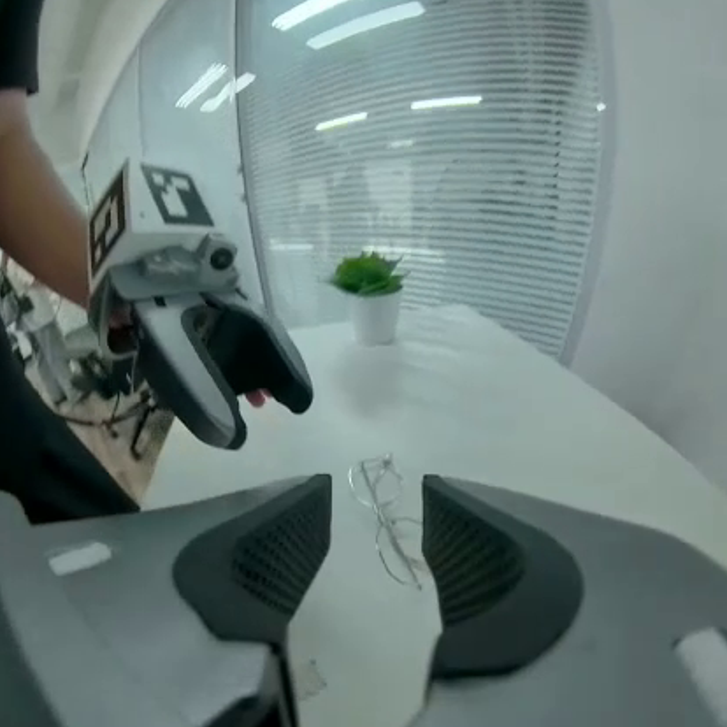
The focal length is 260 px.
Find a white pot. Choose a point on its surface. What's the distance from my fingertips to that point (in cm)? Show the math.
Where the fingertips would meet: at (359, 467), depth ≈ 10.7 cm
White pot: at (373, 313), depth ≈ 44.9 cm
Forward = object depth - fingertip depth = 44.9 - 10.7 = 34.2 cm
Right of the fingertips ≈ 0.2 cm
Down from the fingertips ≈ -10.3 cm
Distance = √(forward² + right² + down²) = √(34.2² + 0.2² + (-10.3)²) = 35.7 cm
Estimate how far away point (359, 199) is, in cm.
71.1
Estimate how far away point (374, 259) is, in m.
0.406
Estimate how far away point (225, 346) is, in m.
0.186
